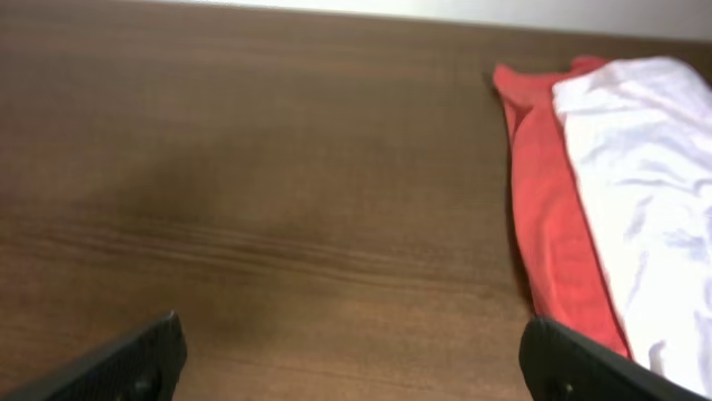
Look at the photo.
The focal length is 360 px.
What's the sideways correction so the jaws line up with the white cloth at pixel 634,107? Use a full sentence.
The horizontal offset in the image from the tool tip to the white cloth at pixel 634,107 is 11.9 in to the right.
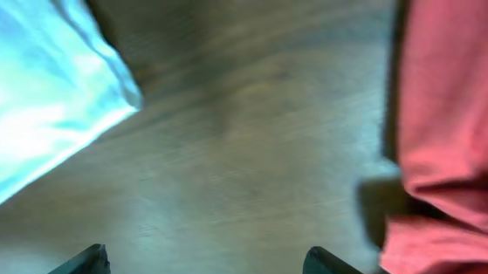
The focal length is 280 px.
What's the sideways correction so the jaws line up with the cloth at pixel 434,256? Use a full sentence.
The horizontal offset in the image from the tool tip to the cloth at pixel 434,256 is 4.1 in to the right.
